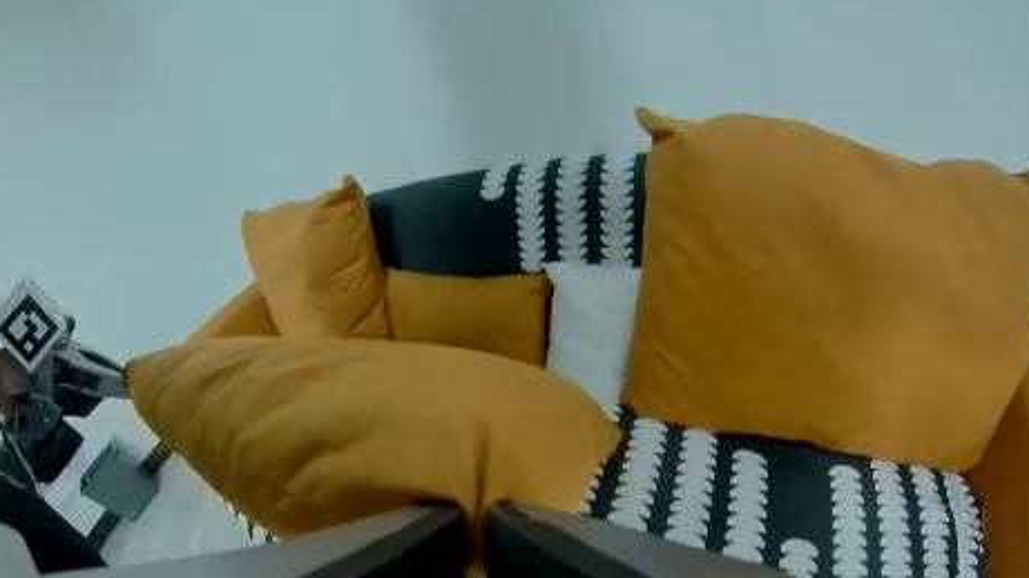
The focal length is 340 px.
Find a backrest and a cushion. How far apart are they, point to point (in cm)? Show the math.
Backrest: pixel (525, 215), depth ~ 51.2 cm
Cushion: pixel (768, 342), depth ~ 26.7 cm
Difference across the image ~ 28.4 cm
Depth difference = 51.2 - 26.7 = 24.5 cm
Straight-line distance = sqrt(difference across the image**2 + depth difference**2) = sqrt(28.4**2 + 24.5**2) = 37.5 cm
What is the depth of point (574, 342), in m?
0.482
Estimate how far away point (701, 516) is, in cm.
30.7
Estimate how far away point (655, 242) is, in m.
0.333
